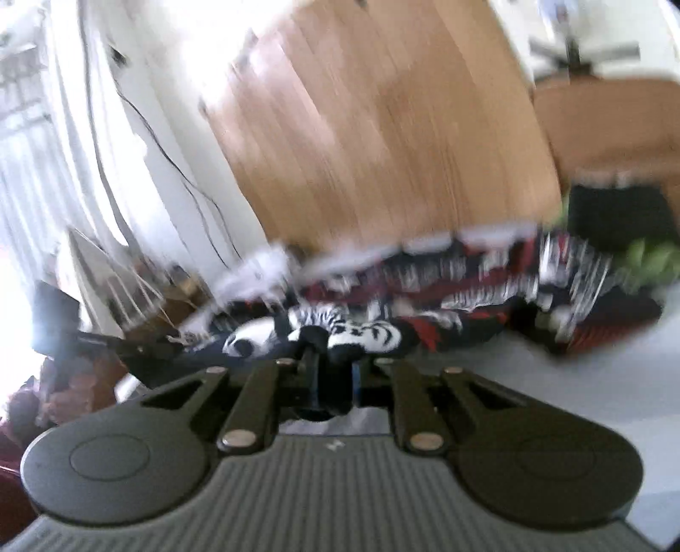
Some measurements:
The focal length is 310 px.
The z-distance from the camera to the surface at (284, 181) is 32.4 inches.
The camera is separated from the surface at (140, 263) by 42.5 inches.
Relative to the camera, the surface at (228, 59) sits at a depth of 27.3 inches.
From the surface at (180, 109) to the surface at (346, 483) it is 45.5 inches.
